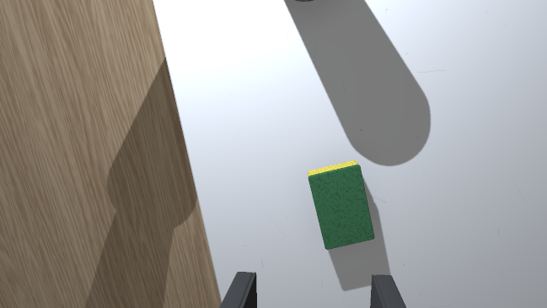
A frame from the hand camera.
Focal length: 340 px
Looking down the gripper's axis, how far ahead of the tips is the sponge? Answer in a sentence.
Along the gripper's pointing direction, the sponge lies ahead of the fingertips by 28.1 cm.

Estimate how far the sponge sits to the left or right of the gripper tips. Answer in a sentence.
For the fingers to line up with the sponge, the hand should shift 3.4 cm to the right.

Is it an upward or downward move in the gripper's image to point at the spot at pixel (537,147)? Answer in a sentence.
In the wrist camera image, pointing straight at the spot at pixel (537,147) requires the gripper to move up.

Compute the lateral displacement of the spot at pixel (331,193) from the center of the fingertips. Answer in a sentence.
The TCP must translate sideways to align with the spot at pixel (331,193), by 2.1 cm to the right.

